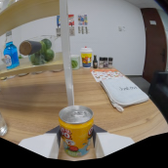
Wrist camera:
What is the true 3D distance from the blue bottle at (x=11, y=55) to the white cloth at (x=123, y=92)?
0.380 m

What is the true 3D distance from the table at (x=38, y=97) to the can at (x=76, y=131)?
0.282 m

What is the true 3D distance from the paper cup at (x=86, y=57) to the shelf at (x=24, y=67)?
0.477 m

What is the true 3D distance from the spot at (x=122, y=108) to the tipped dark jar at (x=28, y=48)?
0.276 m

